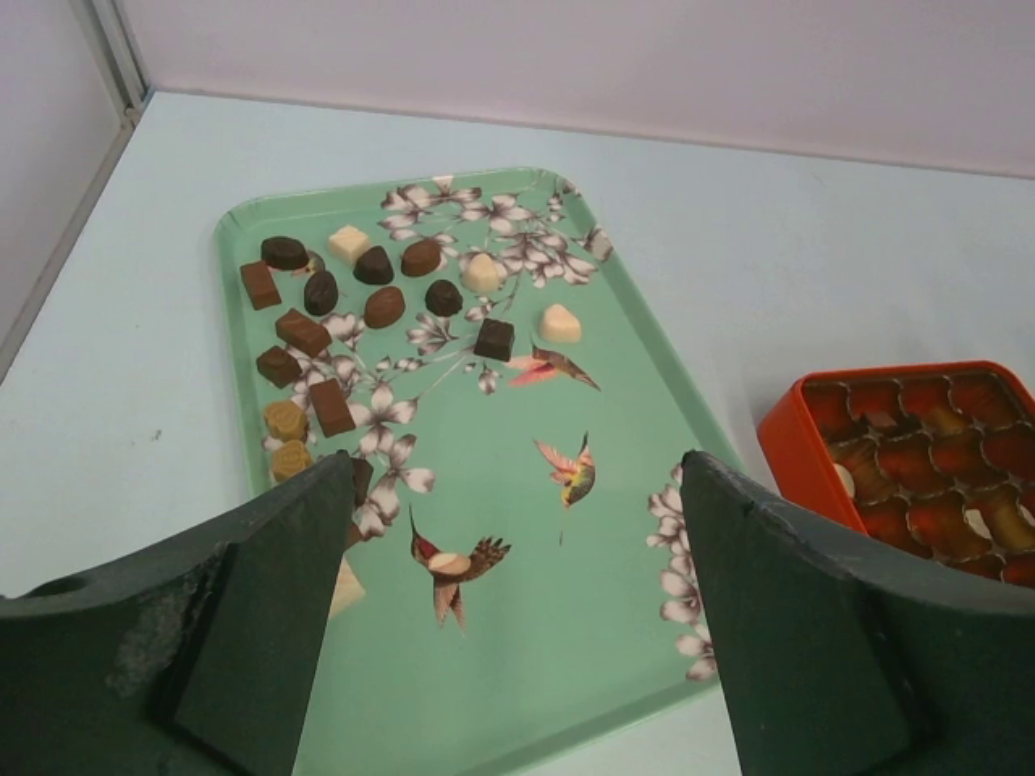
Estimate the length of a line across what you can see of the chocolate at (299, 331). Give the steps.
Physical size ≈ 3.8 cm
Edge pixels: (280, 319), (326, 348)
Size in pixels = √((326 − 280)² + (348 − 319)²) = 54 px
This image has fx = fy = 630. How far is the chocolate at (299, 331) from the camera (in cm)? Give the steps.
Distance from the camera = focal length × physical size / size in pixels = 630 × 3.8 / 54 = 44.3 cm
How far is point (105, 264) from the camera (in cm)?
46.7
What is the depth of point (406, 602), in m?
0.358
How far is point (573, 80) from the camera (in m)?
0.623
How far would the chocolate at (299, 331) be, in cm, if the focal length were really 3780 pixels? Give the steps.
Distance from the camera = focal length × physical size / size in pixels = 3780 × 3.8 / 54 = 266.0 cm
